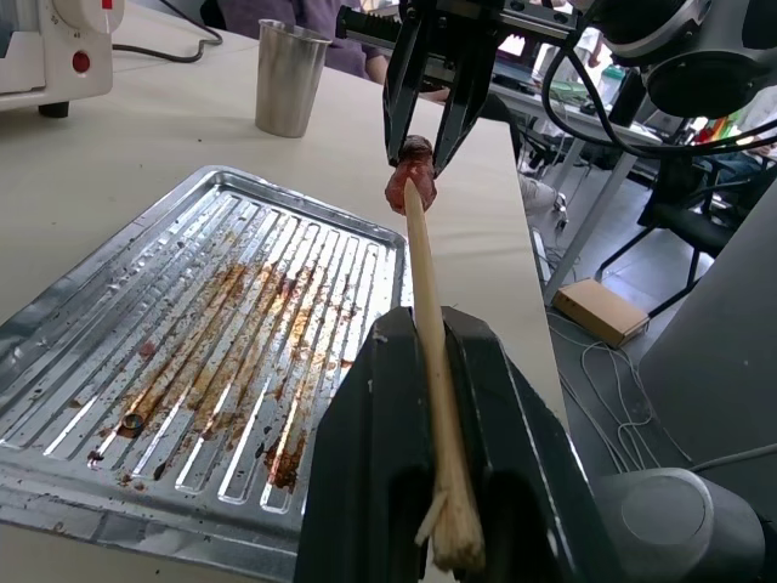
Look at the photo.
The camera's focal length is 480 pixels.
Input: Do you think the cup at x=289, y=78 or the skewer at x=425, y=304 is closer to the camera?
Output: The skewer
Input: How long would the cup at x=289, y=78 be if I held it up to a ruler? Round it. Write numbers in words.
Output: Ten centimetres
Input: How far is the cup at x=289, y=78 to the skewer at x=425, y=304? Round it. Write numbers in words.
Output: Forty centimetres
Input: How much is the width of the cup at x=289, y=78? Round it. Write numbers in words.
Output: Five centimetres
